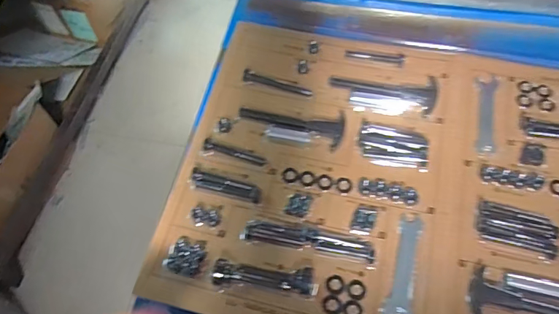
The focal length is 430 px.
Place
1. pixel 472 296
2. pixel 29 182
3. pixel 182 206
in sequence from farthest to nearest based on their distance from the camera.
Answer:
pixel 29 182 > pixel 182 206 > pixel 472 296

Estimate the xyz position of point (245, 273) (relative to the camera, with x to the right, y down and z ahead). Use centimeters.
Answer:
(-3.5, 12.0, 44.2)

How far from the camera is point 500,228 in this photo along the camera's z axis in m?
0.456

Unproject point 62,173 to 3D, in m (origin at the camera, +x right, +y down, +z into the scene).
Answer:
(-0.840, 0.064, 1.664)

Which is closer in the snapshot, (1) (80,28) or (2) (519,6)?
(2) (519,6)

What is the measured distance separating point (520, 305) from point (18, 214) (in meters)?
1.532

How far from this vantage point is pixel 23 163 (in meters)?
1.454

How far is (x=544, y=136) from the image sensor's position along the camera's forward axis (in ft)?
1.678

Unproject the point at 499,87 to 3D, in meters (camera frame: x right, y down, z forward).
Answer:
(0.282, -0.088, 0.551)

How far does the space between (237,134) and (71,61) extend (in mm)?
1646

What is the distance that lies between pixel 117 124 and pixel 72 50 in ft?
1.476

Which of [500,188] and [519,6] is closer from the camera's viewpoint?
[500,188]

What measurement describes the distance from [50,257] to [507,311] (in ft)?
5.480

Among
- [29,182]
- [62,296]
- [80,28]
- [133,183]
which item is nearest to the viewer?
[29,182]

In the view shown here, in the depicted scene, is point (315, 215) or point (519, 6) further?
point (519, 6)

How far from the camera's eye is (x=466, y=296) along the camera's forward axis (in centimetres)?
43.0

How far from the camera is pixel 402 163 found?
50.1 cm

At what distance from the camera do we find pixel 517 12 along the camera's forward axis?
66.5cm

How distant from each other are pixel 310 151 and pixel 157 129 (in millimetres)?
1556

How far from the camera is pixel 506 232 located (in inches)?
17.89

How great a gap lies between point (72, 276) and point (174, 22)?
1.143m

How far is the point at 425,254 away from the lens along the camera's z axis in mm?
451

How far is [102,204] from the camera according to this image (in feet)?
5.962
